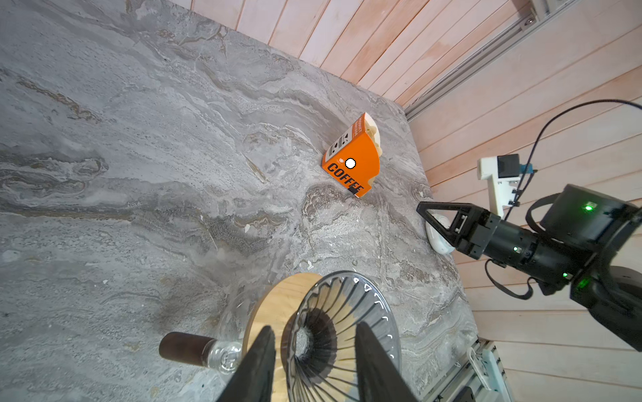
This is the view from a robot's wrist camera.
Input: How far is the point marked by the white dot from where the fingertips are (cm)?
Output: 37.0 centimeters.
